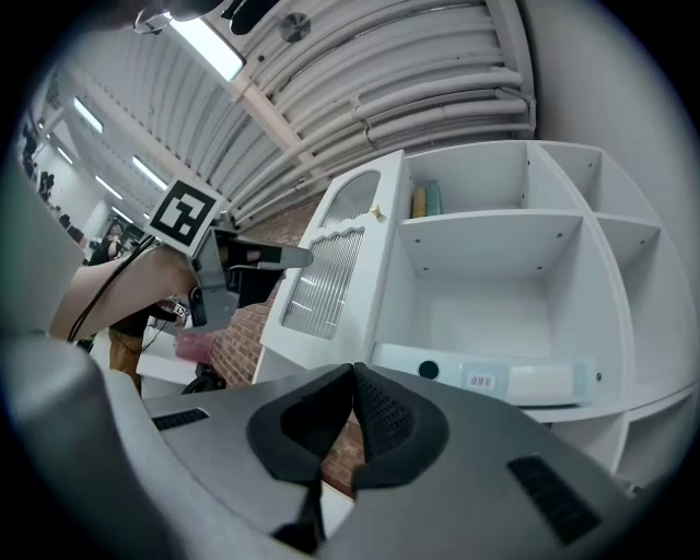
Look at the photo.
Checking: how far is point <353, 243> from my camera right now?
0.399 m.
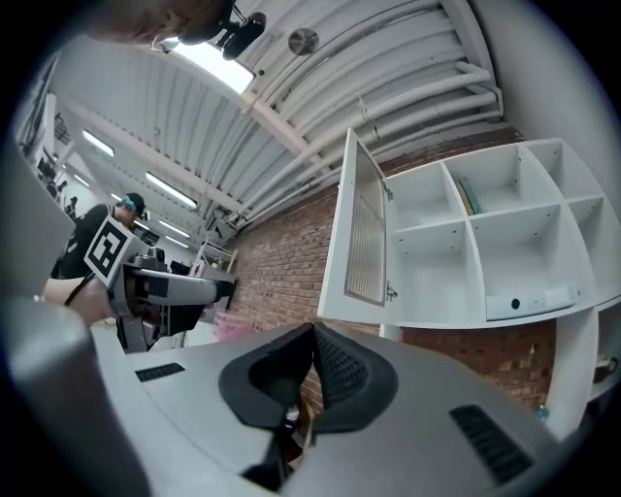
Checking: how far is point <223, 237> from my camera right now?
3.675 m.
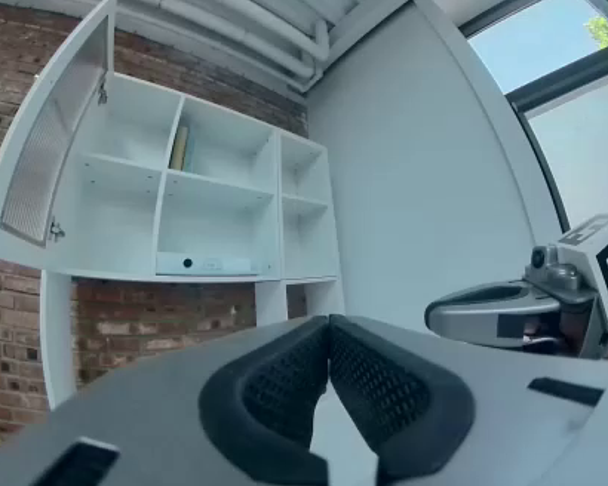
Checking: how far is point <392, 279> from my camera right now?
0.992 m.
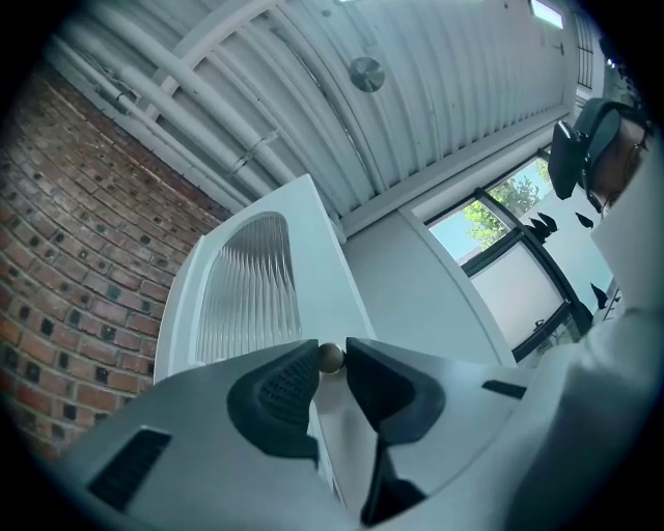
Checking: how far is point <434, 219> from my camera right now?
1.578 m.
